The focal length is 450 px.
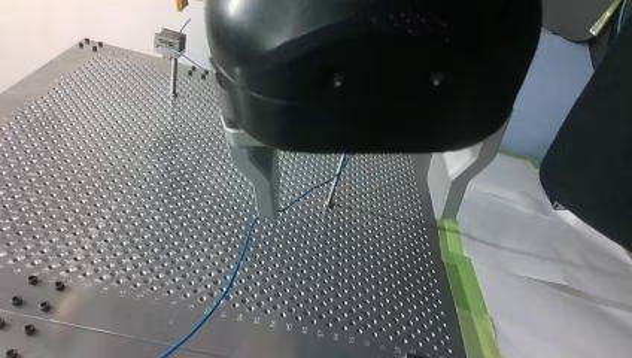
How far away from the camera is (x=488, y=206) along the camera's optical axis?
0.913m

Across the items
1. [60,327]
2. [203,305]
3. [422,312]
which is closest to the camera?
[60,327]

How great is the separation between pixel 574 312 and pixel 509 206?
284mm

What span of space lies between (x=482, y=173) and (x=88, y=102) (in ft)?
2.667

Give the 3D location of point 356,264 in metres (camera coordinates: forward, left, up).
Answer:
(0.670, -0.053, -0.106)

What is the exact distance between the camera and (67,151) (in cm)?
71.0

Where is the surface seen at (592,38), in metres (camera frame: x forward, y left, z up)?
(1.366, -0.817, 0.467)

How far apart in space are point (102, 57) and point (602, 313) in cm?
107.8

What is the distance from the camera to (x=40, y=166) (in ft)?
2.192

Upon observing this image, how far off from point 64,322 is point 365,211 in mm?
472

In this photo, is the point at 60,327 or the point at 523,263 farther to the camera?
the point at 523,263

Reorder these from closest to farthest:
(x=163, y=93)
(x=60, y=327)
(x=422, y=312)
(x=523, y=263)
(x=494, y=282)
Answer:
(x=60, y=327)
(x=422, y=312)
(x=494, y=282)
(x=523, y=263)
(x=163, y=93)

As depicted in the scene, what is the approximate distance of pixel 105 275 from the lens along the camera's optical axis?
54.6cm

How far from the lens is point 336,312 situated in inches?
23.17

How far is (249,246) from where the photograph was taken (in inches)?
25.32

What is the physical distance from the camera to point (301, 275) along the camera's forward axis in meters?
0.626

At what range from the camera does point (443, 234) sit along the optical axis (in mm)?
782

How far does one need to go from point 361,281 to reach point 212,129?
42.5cm

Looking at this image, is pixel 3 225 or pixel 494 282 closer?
pixel 3 225

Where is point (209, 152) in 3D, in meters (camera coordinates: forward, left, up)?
(0.804, 0.198, 0.071)

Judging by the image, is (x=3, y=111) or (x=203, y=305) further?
(x=3, y=111)

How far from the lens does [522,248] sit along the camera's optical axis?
82.8cm

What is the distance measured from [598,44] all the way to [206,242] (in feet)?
4.326
